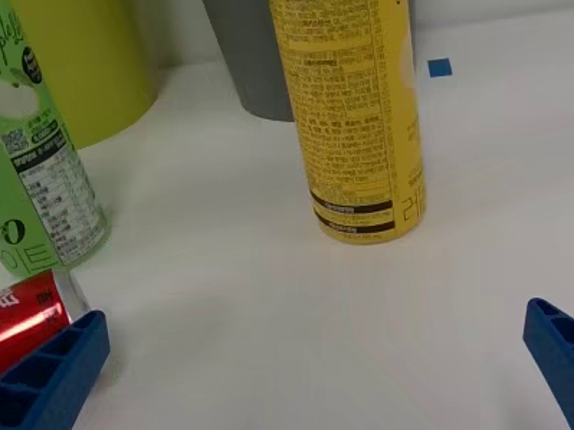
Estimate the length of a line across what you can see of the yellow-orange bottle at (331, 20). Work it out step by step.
Real size: about 6.0 cm
Edge pixels: (275, 29), (407, 9)
Size in pixels = sqrt((407 - 275)^2 + (29 - 9)^2) = 134 px
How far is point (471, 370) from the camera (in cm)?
22.5
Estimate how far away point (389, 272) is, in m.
0.282
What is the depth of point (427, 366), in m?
0.231
